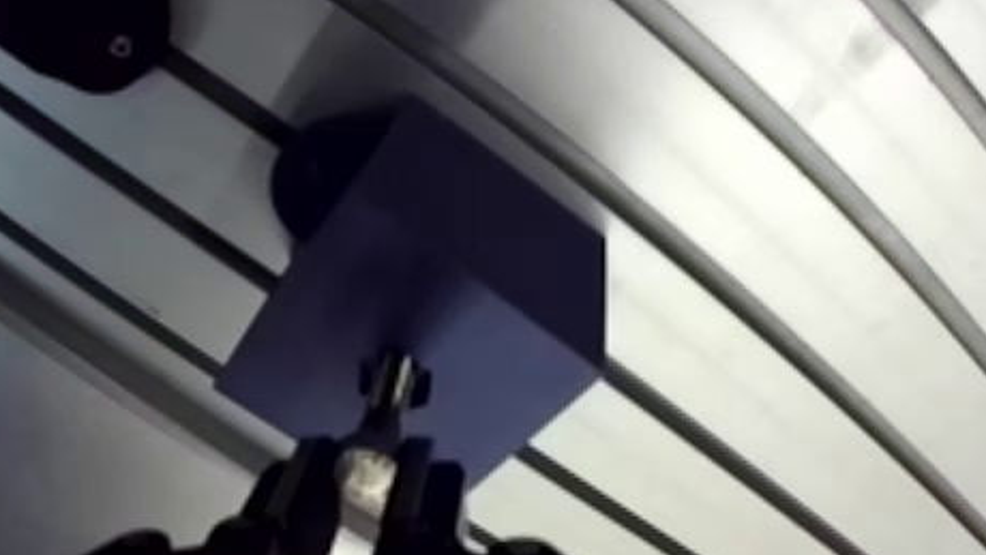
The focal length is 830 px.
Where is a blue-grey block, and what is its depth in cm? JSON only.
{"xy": [444, 268], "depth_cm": 18.4}
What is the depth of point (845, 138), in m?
0.221
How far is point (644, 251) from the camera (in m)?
0.253
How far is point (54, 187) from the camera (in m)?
0.256
